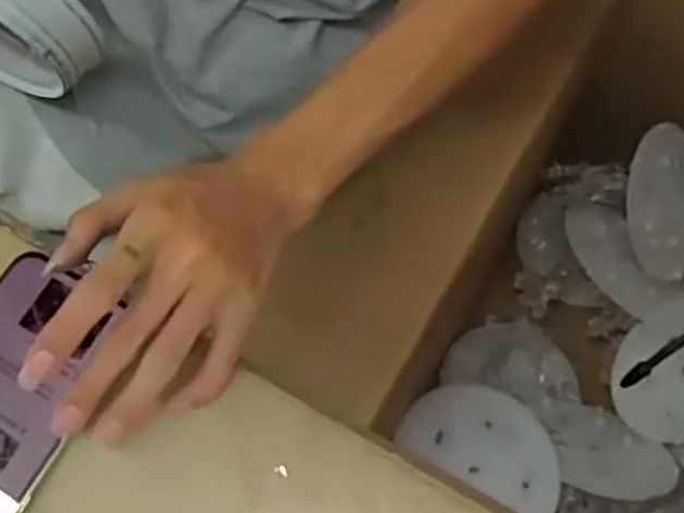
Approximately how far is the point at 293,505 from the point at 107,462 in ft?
0.282

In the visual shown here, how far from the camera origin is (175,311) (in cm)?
36.9

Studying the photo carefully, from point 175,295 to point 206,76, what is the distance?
23.7 centimetres

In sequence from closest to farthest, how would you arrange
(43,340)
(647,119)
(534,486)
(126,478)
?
(43,340), (126,478), (534,486), (647,119)

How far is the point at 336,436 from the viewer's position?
39.1cm

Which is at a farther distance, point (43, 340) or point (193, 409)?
point (193, 409)

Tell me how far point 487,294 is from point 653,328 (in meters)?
0.213

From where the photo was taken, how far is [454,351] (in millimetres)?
830

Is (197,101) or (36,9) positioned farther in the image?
(197,101)

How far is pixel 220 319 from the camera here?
385 millimetres

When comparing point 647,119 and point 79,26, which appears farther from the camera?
point 647,119

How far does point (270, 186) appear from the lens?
42.0 cm

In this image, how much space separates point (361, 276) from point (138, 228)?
251 millimetres

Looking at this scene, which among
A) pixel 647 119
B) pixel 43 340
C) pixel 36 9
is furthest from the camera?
pixel 647 119

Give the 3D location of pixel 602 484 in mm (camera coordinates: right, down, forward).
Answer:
(202, 177, 681)

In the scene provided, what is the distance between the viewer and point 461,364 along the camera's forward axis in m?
0.816

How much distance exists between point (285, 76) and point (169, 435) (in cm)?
27.6

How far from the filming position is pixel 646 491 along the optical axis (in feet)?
2.229

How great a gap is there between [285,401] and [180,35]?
289 mm

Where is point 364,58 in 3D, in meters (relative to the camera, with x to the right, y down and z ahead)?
(0.012, -0.102, 0.430)

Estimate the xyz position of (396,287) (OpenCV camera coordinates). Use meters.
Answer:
(0.037, 0.021, 0.586)

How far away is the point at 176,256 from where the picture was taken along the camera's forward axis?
371 millimetres

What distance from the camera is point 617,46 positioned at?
0.786 m
